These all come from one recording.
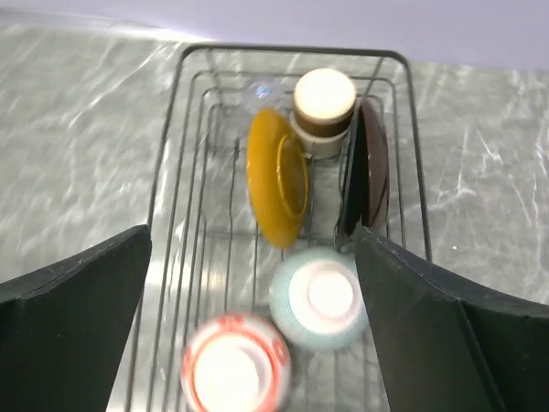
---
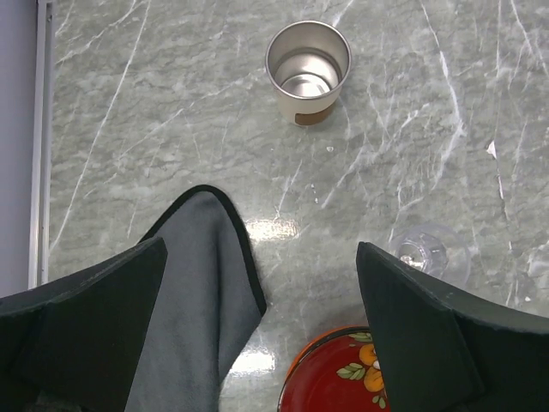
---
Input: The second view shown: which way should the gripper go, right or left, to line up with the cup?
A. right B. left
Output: A
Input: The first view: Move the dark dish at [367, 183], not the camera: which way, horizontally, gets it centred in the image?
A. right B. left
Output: B
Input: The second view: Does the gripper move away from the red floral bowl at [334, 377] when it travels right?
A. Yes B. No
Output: B
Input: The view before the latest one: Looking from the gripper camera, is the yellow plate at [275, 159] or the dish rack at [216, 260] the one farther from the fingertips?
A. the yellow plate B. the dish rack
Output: B
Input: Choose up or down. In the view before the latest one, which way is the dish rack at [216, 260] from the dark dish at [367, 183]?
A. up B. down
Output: B
